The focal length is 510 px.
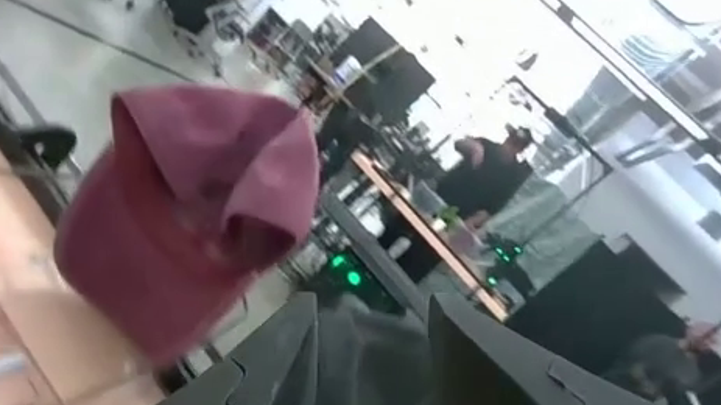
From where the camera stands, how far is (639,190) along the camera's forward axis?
12.003 ft

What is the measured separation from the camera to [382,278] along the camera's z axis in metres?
2.873

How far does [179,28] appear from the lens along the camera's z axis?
15.993 ft

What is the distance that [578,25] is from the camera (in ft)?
11.706

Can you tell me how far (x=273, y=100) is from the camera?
0.425 m

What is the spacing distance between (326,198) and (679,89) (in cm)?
252.3

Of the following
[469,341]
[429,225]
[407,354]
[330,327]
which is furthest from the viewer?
[429,225]

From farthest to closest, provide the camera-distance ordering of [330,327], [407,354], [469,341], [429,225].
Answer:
1. [429,225]
2. [407,354]
3. [330,327]
4. [469,341]

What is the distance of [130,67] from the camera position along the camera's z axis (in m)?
3.660

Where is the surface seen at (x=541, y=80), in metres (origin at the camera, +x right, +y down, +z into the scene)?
(1.258, -0.853, 3.664)

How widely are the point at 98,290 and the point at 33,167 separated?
16.1cm

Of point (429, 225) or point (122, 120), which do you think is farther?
point (429, 225)

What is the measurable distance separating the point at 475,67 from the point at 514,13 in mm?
438

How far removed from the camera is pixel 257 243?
1.145 ft

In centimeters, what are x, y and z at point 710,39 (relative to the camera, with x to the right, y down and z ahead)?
(220.2, -102.2, 336.2)

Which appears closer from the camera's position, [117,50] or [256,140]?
[256,140]

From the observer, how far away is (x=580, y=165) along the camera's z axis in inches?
143.65

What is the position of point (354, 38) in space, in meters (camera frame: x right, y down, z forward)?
(-0.049, -1.114, 3.486)

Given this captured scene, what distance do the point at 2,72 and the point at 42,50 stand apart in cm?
57.8

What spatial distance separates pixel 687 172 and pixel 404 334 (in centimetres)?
397.0

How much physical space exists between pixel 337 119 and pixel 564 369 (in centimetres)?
341.1

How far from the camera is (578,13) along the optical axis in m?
3.570

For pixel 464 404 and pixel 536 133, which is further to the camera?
pixel 536 133
